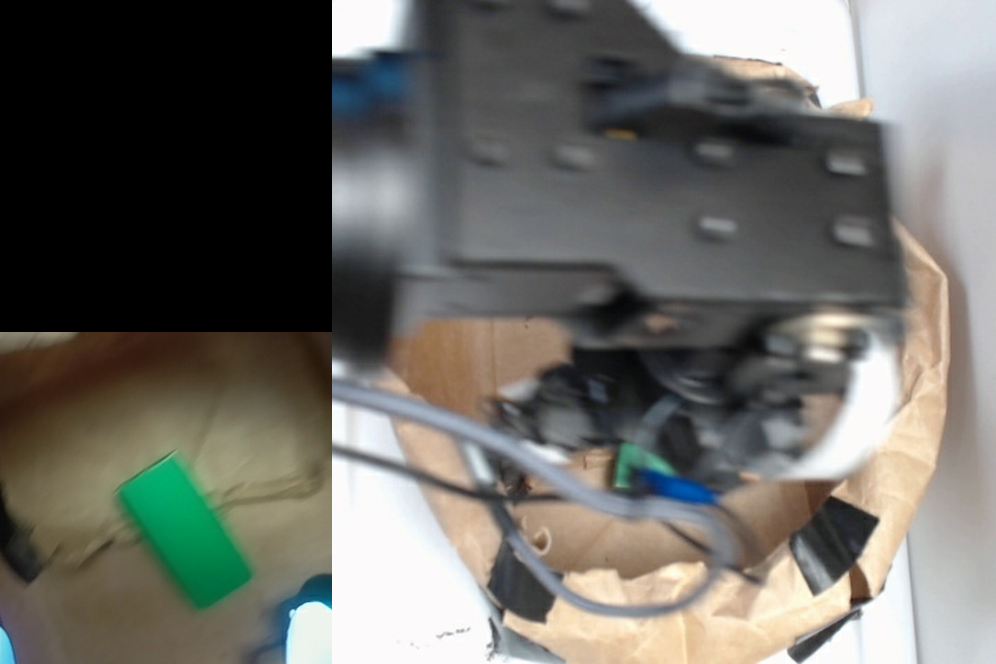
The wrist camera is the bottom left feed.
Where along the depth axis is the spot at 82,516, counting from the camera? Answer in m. ~0.170m
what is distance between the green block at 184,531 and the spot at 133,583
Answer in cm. ~4.2cm
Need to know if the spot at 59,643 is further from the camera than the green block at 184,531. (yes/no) Yes
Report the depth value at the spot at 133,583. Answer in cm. ~17.5cm
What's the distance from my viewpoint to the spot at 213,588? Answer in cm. ~15.4cm
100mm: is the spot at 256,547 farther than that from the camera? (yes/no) Yes
